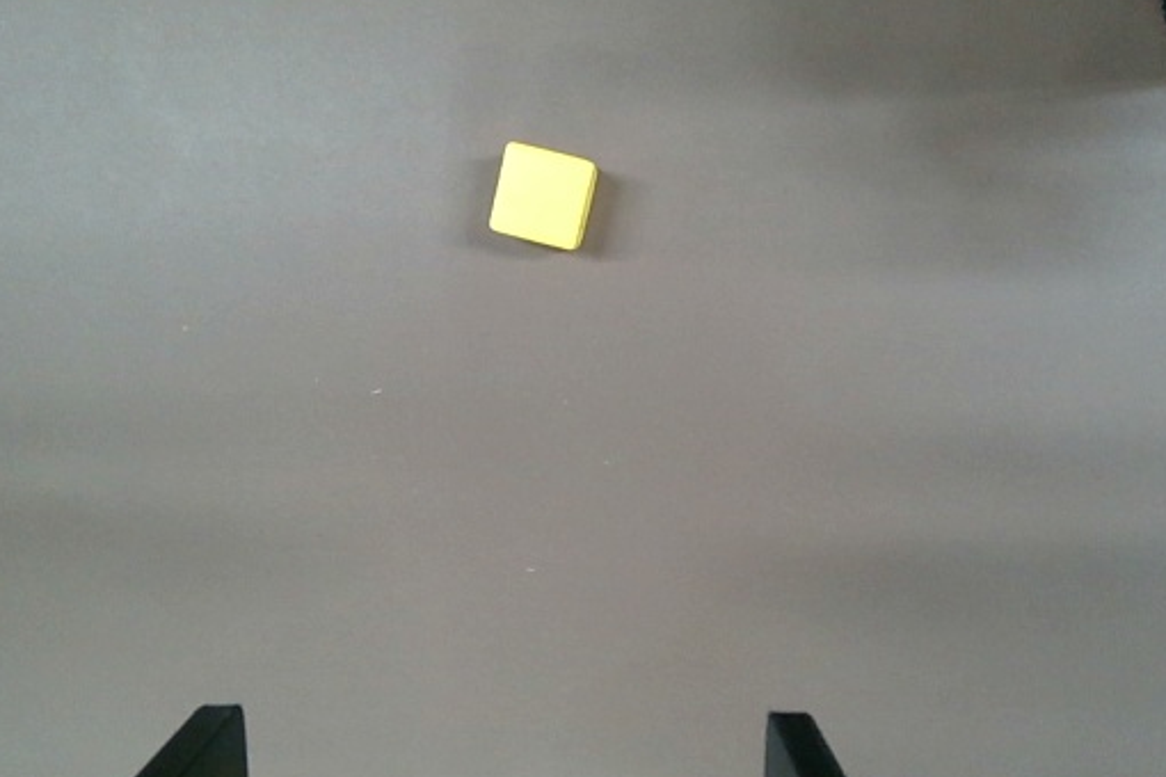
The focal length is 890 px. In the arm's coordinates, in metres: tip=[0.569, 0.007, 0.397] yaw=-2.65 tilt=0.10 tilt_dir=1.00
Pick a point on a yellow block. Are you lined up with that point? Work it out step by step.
Yellow block: at (545, 190)
Spot straight below the gripper: (602, 404)
Offset right in the picture ≈ -0.029 m
Offset up in the picture ≈ 0.127 m
Picture right, in the arm's axes = (cos(yaw), sin(yaw)) = (cos(-2.65), sin(-2.65)) = (-0.882, -0.472)
Picture up, in the arm's axes = (-sin(yaw), cos(yaw)) = (0.472, -0.882)
Move = offset right * picture right + offset up * picture up = -0.029 * (-0.882, -0.472) + 0.127 * (0.472, -0.882) = (0.086, -0.098) m
Goal = tip + move = (0.569, 0.007) + (0.086, -0.098) = (0.655, -0.091) m
Length of the move = sqrt(0.086^2 + (-0.098)^2) = 0.130 m
Lined up (within 0.02 m)? 0.130 >= 0.02, so no
